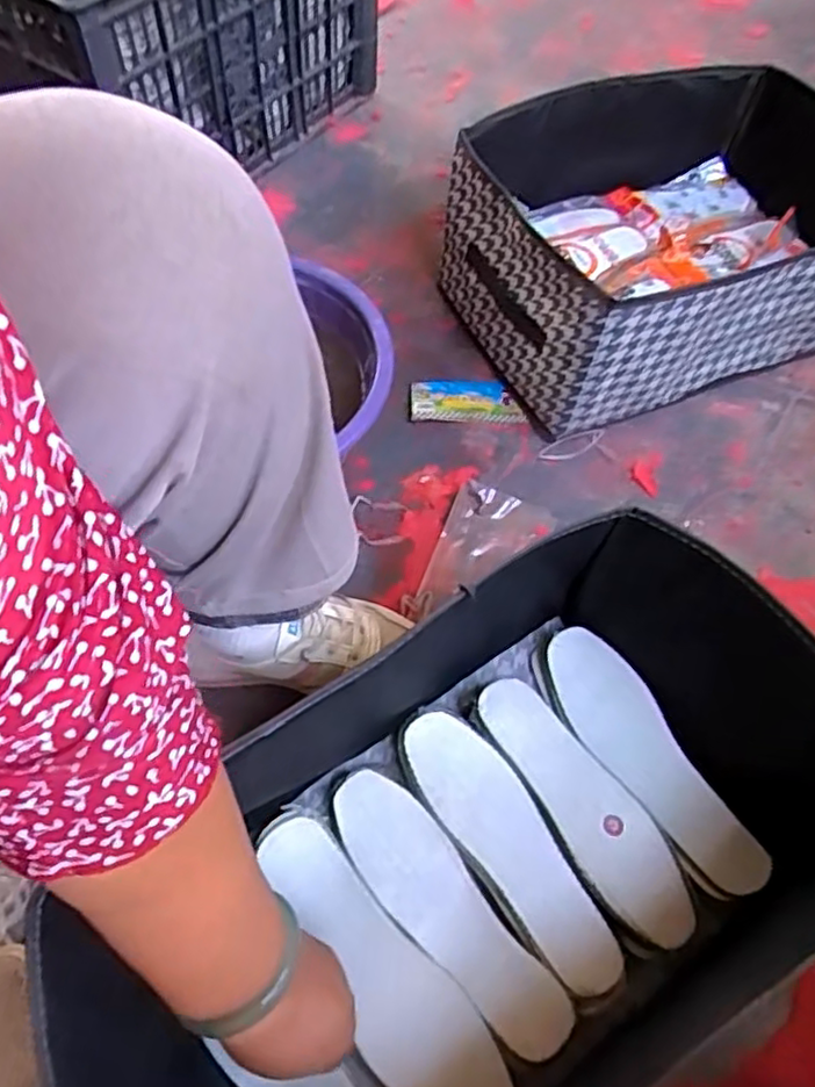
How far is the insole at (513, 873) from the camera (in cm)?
54.7
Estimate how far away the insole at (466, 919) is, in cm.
52.4
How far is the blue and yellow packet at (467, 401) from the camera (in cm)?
80.2
